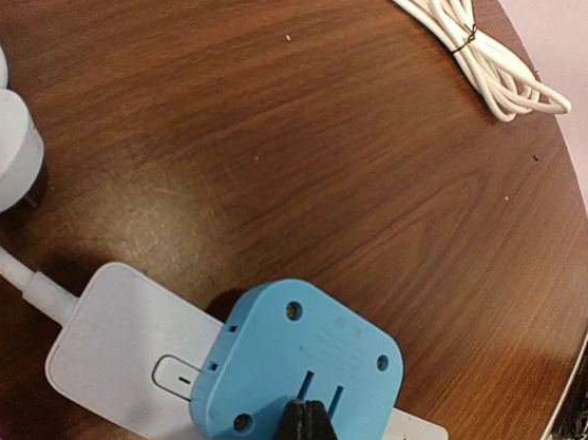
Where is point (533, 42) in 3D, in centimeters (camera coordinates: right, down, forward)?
(29.5, -22.3, 33.5)

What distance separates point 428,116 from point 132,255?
0.19 m

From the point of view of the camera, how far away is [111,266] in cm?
9.3

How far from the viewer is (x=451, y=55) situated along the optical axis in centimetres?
24.2

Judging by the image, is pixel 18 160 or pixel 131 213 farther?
pixel 131 213

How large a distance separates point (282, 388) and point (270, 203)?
80 millimetres

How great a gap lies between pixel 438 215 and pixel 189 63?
0.16 metres

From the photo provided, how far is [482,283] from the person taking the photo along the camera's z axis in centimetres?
21.7

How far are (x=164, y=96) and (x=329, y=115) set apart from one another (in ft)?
0.27

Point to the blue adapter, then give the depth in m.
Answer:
(302, 364), 0.097 m

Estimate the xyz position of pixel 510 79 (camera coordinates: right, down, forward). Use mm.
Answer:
(180, -119, 245)

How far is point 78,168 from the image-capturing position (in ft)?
0.38

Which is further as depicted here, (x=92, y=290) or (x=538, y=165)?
(x=538, y=165)

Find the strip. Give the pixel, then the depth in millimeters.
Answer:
(122, 348), 90 millimeters

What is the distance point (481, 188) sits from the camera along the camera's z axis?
23.1 cm

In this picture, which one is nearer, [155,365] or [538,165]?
[155,365]

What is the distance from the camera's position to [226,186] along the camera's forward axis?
14.2cm

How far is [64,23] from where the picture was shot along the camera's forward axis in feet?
0.38

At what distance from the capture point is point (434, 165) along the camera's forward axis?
20.7 cm
